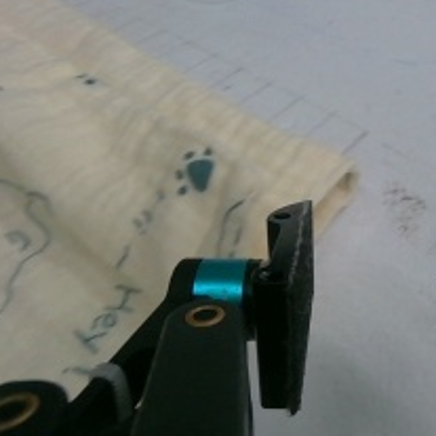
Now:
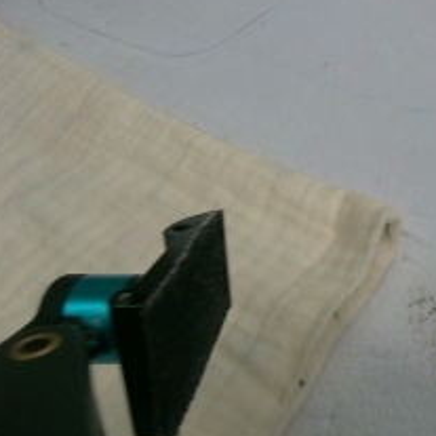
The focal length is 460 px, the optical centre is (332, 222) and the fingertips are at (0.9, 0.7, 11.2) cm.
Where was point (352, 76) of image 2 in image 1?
[354, 32]
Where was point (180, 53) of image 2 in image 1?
[205, 1]
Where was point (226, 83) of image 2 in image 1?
[245, 27]
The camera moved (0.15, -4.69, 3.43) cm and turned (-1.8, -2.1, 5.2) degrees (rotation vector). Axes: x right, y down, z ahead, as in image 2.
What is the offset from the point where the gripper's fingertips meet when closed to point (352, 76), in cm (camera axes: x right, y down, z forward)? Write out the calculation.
Match in image 1: (354, 32)
Lens distortion: small
With the camera's turn undone = (354, 32) rotated by (1.8, 2.1, -5.2) degrees = (353, 13)
Disparity in y = 13 − 76 = -63 px
Pixels from centre = 13 − 222 = -209 px
Depth = (focal length × move down − pixels from centre × move ahead) / disparity = (460 × (-4.69) − (-209) × 3.43) / (-63) = (-2157.4 − (-716.87)) / (-63) = -1440.53 / (-63) = 22.9 cm
Right of the camera = (x − centre x) × depth / focal length = (352 − 332) × 22.9 / 460 = 1.0 cm
Down from the camera = (y − centre y) × depth / focal length = (76 − 222) × 22.9 / 460 = -7.3 cm
Offset = (right, down, depth) − fingertips = (1.0, -7.3, 22.9) − (0.9, 0.7, 11.2) = (0.1, -8.0, 11.7) cm
Is that point where the fingertips would close? no
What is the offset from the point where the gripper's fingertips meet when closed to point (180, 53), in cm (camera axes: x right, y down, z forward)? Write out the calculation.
Match in image 1: (205, 1)
Lens distortion: small
With the camera's turn undone = (205, 1) rotated by (1.8, 2.1, -5.2) degrees = (201, -3)
Disparity in y = -3 − 53 = -56 px
Pixels from centre = -3 − 222 = -225 px
Depth = (focal length × move down − pixels from centre × move ahead) / disparity = (460 × (-4.69) − (-225) × 3.43) / (-56) = (-2157.4 − (-771.75)) / (-56) = -1385.65 / (-56) = 24.7 cm
Right of the camera = (x − centre x) × depth / focal length = (180 − 332) × 24.7 / 460 = -8.2 cm
Down from the camera = (y − centre y) × depth / focal length = (53 − 222) × 24.7 / 460 = -9.1 cm
Offset = (right, down, depth) − fingertips = (-8.2, -9.1, 24.7) − (0.9, 0.7, 11.2) = (-9.1, -9.8, 13.5) cm
Is that point where the fingertips would close? no
